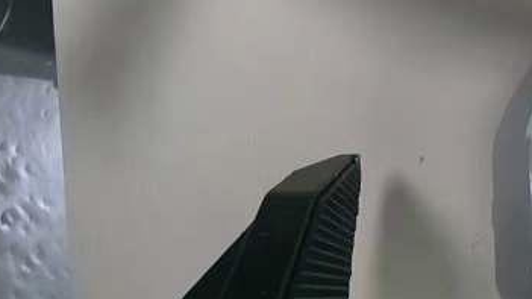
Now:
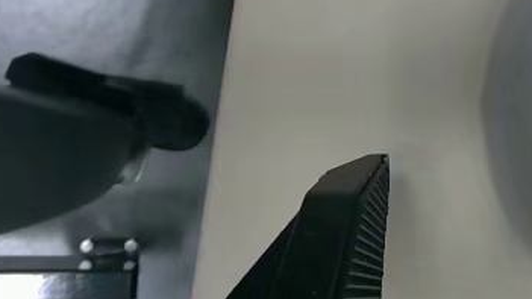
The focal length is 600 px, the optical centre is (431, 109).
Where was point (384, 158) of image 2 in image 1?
on the gripper
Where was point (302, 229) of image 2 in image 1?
on the gripper
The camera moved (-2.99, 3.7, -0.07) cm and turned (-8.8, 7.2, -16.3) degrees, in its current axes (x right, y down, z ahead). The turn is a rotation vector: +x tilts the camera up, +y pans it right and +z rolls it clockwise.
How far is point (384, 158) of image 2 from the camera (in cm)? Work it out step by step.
In image 1: it moves with the camera, so can't triangulate
Depth ≈ 11.2 cm
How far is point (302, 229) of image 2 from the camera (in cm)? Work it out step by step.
In image 1: it moves with the camera, so can't triangulate
Depth ≈ 7.2 cm
